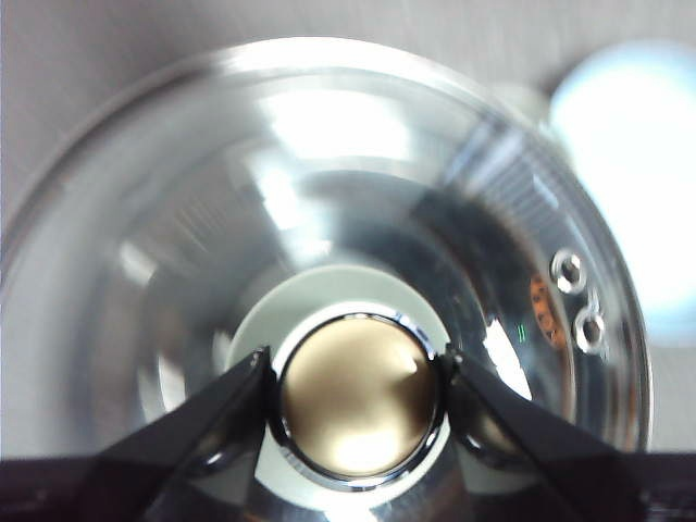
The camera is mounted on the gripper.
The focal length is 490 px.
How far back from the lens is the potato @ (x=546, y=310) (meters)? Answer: 0.188 m
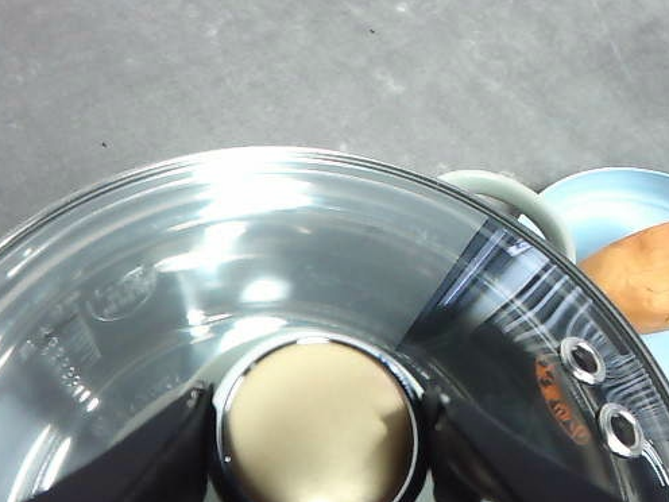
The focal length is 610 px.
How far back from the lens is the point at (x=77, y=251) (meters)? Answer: 0.202 m
